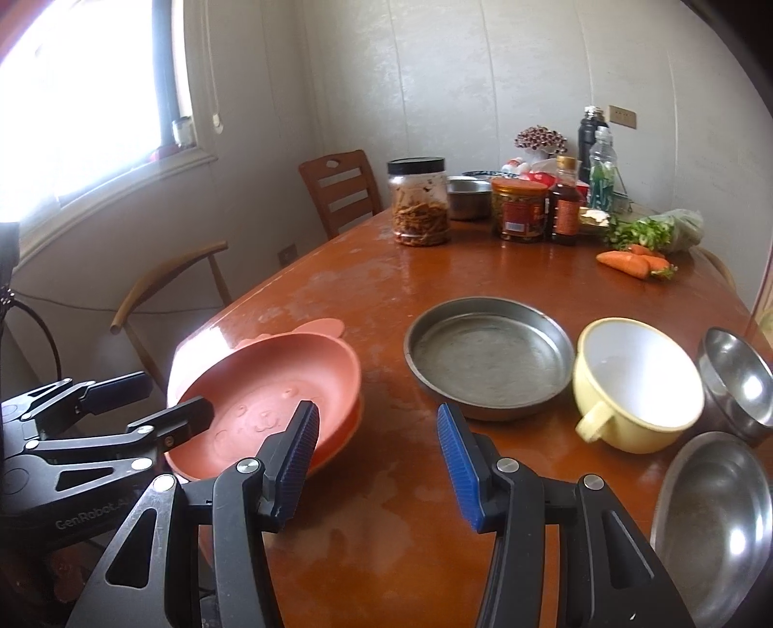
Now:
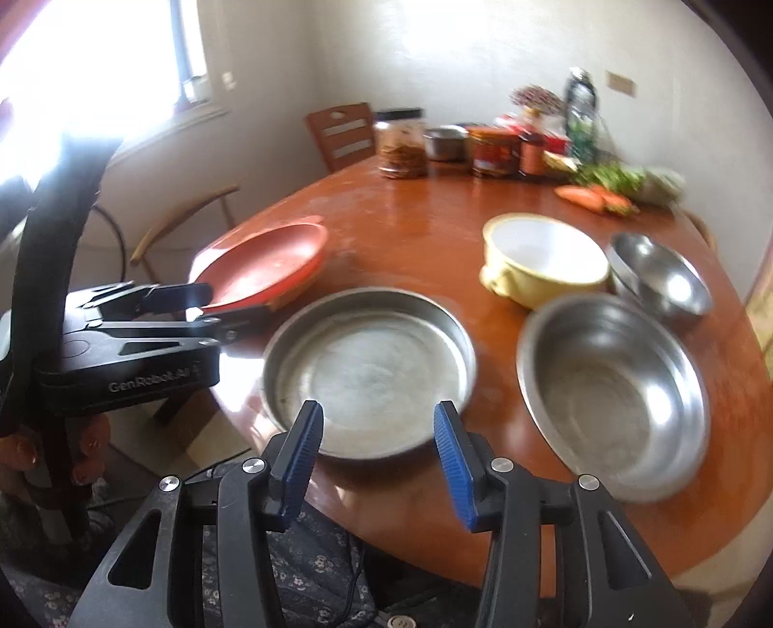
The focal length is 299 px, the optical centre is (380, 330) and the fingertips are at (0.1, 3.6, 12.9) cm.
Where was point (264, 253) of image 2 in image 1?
[268, 371]
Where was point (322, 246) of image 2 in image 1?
[357, 383]
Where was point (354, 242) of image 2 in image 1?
[385, 353]
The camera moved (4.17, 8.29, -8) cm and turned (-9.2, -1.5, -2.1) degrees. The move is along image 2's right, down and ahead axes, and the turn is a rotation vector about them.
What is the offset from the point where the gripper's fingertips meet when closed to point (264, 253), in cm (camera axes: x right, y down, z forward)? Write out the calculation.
In image 1: (268, 371)
Lens distortion: too large to triangulate
Estimated depth ≈ 32.0 cm
Right of the camera ≈ -13.5 cm
Down from the camera ≈ -8.8 cm
Offset = (right, down, depth) - fingertips = (-13.5, -8.8, 32.0) - (0.1, 3.6, 12.9) = (-13.6, -12.4, 19.1) cm
Would closing now pinch that exact spot? no
